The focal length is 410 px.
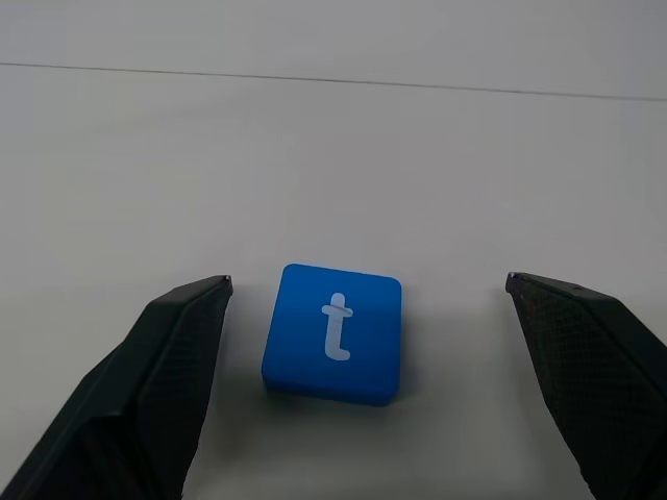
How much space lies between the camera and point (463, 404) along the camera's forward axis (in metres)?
0.10

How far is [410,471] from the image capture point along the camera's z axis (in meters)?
0.09

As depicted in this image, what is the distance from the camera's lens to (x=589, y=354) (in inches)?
2.73

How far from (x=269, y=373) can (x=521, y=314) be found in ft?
0.20

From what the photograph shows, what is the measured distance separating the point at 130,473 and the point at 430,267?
93 millimetres

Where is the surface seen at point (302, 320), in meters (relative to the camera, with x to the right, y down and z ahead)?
(-0.006, 0.017, 0.100)

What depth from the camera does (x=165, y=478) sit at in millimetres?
64

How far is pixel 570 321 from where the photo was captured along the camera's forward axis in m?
0.07

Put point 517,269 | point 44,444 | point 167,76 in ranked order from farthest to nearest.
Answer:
1. point 167,76
2. point 517,269
3. point 44,444

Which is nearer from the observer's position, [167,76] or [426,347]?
[426,347]

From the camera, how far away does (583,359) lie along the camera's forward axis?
7.1 cm

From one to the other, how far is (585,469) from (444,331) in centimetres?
4.7

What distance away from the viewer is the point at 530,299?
9.0 cm

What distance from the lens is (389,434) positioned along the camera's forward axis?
0.325 feet

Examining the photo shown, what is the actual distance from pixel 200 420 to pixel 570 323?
0.07m

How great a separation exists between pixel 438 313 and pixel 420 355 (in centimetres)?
1.3

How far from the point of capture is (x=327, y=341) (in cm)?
9.7

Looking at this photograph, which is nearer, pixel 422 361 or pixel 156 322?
pixel 156 322

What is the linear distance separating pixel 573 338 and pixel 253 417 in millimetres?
72

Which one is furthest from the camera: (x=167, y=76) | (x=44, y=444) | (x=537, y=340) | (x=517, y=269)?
(x=167, y=76)

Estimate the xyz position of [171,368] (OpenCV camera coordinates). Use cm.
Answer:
(-2.5, 1.9, 6.6)

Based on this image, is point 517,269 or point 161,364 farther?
point 517,269

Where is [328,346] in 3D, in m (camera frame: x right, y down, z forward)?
(0.000, 0.023, 0.096)
